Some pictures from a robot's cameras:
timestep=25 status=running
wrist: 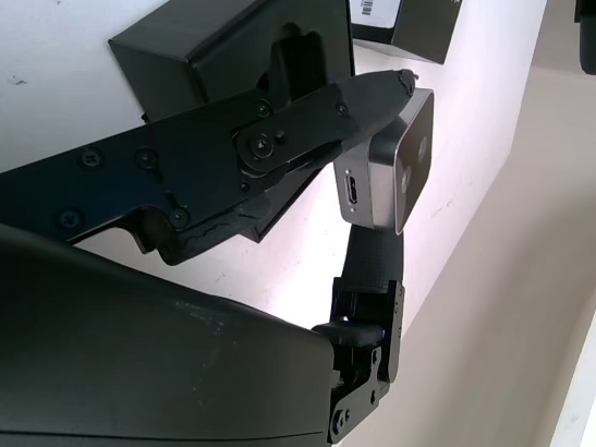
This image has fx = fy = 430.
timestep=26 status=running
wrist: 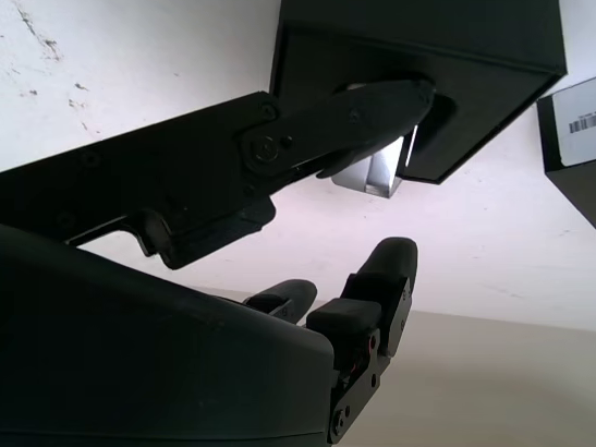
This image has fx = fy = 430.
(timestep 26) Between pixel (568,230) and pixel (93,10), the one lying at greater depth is pixel (568,230).
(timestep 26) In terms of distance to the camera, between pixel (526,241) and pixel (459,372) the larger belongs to pixel (459,372).
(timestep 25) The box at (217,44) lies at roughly 13.8 centimetres from the camera.
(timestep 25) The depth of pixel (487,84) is 65.9 centimetres.
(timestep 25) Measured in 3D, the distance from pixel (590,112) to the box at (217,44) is 138.1 centimetres.
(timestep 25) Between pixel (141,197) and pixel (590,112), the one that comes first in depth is pixel (141,197).
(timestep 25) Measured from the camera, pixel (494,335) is 100.4 centimetres away.
